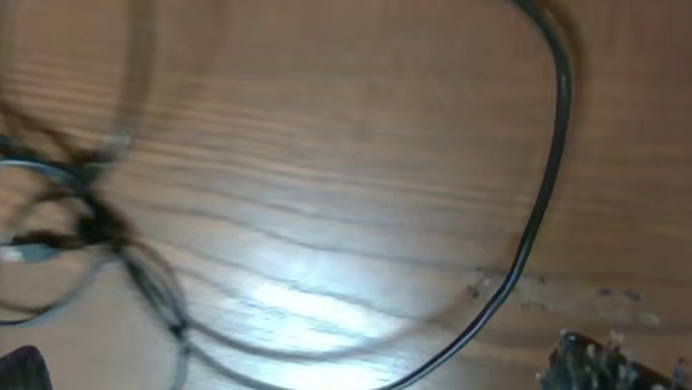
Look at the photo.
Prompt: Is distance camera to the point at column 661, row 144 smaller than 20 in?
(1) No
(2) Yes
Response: 2

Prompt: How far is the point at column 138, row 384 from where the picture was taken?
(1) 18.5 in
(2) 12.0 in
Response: 2

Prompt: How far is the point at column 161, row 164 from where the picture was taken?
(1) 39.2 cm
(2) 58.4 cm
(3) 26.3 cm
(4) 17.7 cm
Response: 3

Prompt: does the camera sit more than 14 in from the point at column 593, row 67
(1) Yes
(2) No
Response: 2

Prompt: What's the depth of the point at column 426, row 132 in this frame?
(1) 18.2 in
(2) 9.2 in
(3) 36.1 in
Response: 2

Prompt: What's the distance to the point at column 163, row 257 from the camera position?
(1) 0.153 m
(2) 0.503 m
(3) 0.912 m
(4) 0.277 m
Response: 4

